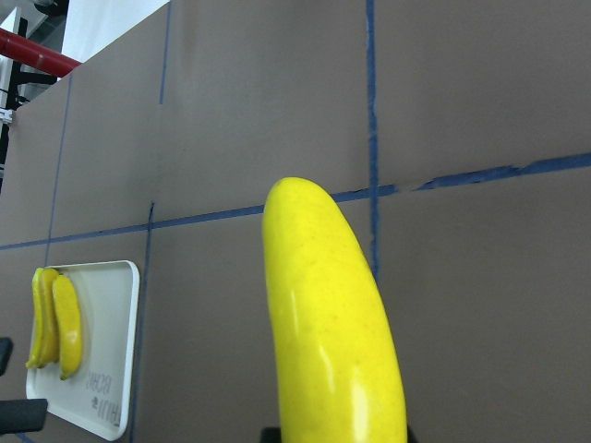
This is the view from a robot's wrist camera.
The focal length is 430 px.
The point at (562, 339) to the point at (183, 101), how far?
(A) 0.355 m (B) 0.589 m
B

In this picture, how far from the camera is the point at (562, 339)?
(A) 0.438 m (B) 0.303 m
B

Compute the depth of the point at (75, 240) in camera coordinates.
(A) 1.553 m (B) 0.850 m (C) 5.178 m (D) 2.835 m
B

